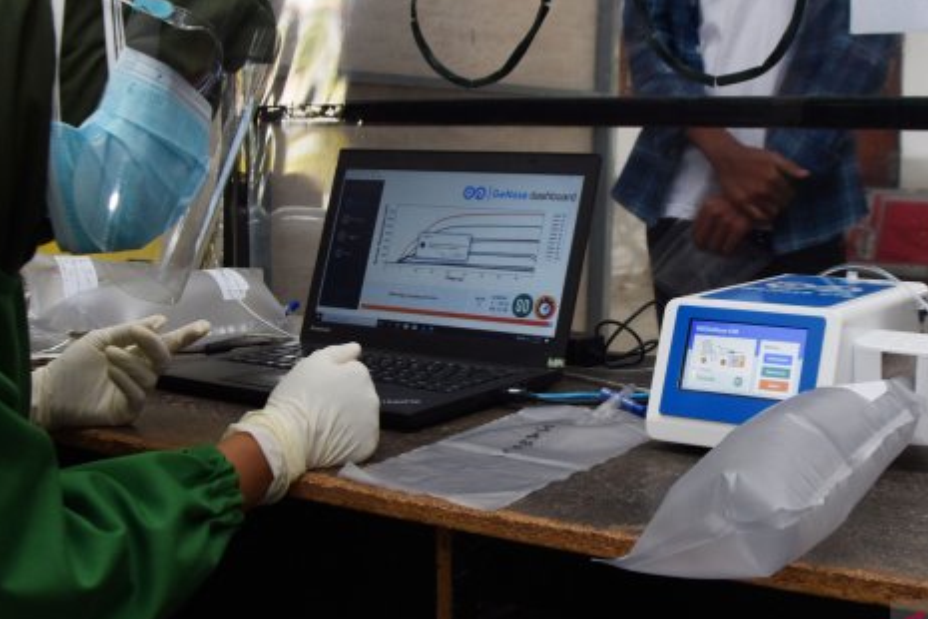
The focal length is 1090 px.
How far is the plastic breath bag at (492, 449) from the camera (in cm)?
91.1
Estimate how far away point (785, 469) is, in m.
0.668
